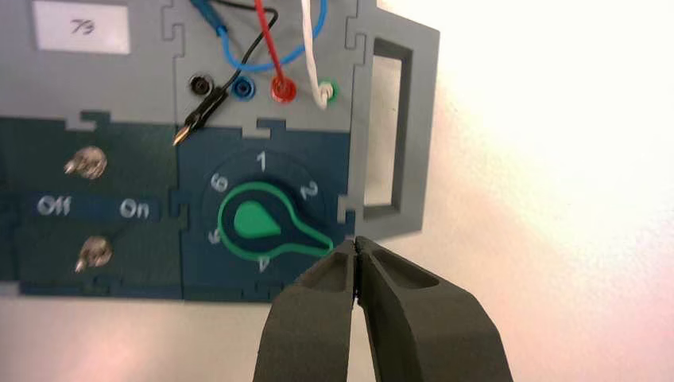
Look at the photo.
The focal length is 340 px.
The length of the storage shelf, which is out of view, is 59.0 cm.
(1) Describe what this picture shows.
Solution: A gripper points down at a grey and dark blue panel with a green rotary dial, two toggle switches, a side handle and several coloured wires near its sockets, resting on a pale surface.
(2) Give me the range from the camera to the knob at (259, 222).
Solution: ~182 millimetres
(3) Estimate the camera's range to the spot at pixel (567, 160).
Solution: ~293 millimetres
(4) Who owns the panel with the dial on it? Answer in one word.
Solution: Unknown
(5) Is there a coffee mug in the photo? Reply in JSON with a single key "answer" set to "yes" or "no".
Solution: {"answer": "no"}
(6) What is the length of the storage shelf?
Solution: It is 59.0 cm.
